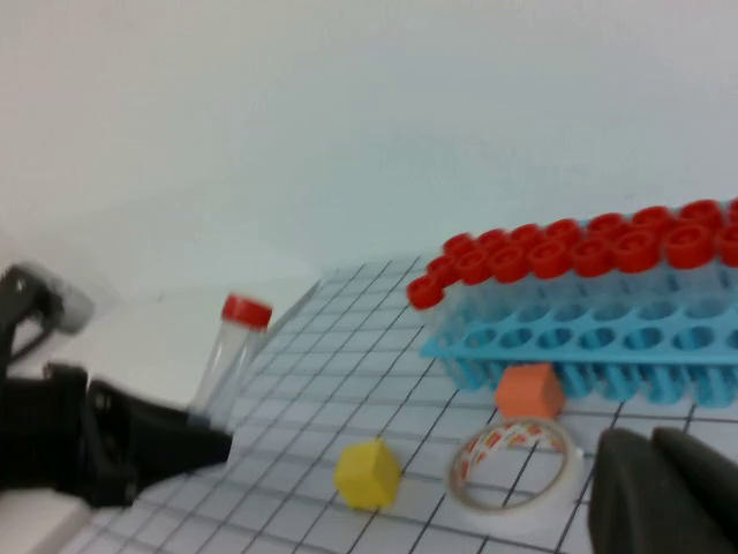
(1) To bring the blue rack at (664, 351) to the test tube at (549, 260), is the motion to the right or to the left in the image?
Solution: left
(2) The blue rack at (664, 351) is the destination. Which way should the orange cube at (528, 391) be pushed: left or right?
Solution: right
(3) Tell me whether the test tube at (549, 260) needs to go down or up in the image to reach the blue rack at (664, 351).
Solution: down
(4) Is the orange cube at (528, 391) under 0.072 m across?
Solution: yes
